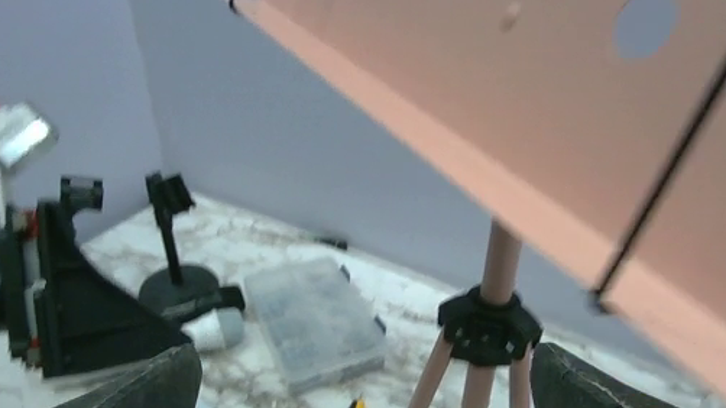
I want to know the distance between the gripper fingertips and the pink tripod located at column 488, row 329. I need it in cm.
18.5 cm
